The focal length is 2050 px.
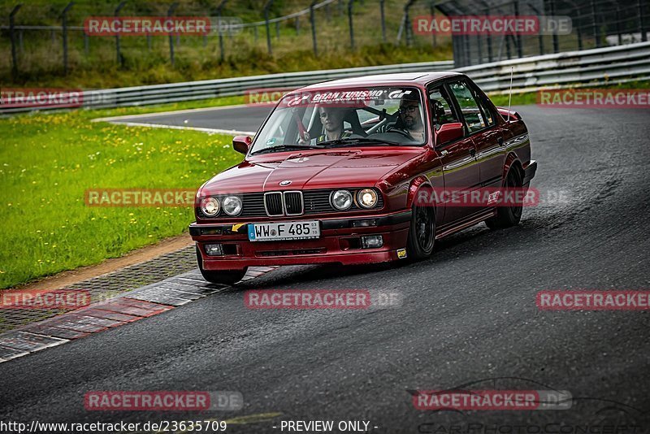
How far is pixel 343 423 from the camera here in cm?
921

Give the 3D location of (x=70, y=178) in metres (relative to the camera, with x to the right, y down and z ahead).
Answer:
(-4.06, -0.61, 32.59)

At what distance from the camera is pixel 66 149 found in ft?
131

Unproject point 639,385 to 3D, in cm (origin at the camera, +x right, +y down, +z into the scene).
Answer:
(144, 77, 938)

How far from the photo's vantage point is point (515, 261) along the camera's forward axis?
51.9ft

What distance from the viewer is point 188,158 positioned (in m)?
34.2

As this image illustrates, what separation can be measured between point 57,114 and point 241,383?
51826mm

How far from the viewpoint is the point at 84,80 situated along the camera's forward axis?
77125 mm

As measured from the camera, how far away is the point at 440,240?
1895 centimetres

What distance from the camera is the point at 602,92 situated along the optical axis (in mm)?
46031

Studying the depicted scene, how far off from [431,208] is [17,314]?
3.50 m

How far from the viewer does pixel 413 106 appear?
1792 centimetres

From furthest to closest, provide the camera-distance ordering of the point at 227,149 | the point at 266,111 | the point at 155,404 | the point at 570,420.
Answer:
the point at 266,111, the point at 227,149, the point at 155,404, the point at 570,420

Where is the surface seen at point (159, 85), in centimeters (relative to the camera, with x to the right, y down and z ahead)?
(-553, -439, 6837)

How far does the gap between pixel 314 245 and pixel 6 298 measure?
12.5 feet

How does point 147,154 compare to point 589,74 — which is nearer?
point 147,154

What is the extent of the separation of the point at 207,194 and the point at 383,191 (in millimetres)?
1710

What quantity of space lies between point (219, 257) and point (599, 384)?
7312 mm

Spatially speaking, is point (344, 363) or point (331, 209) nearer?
point (344, 363)

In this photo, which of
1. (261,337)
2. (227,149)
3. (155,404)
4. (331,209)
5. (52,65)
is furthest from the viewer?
(52,65)

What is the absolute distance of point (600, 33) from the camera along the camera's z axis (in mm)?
50656

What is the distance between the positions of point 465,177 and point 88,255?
518 centimetres

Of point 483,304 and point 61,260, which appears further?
point 61,260
